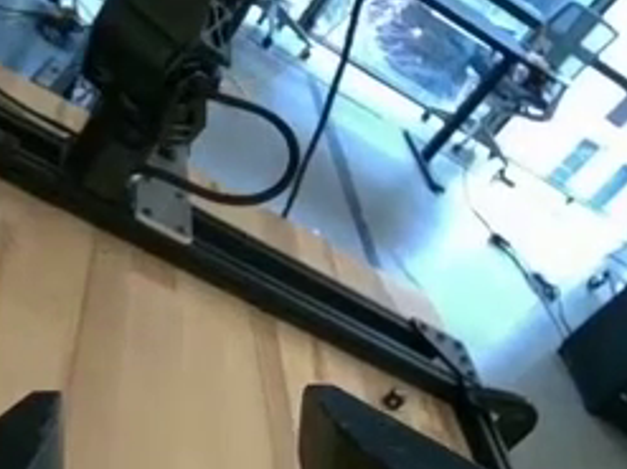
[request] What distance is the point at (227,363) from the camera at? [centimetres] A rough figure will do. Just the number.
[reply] 58
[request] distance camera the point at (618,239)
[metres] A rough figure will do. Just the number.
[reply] 4.78
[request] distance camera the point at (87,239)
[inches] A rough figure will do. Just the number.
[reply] 23
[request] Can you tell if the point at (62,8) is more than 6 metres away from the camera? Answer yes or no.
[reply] no
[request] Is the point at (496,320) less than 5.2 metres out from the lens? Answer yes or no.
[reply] yes
